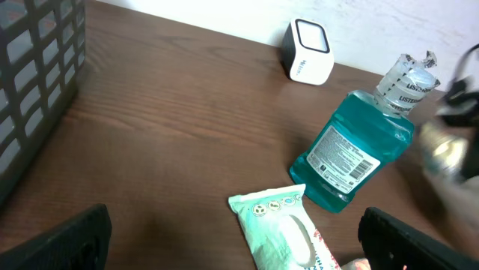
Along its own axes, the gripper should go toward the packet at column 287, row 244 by 3.9 centimetres to the right and 10.1 centimetres down.
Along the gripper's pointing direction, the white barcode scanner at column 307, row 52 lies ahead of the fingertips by 40.8 centimetres.
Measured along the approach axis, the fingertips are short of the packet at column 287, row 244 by 7.4 centimetres.
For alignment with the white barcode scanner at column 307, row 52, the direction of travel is right.
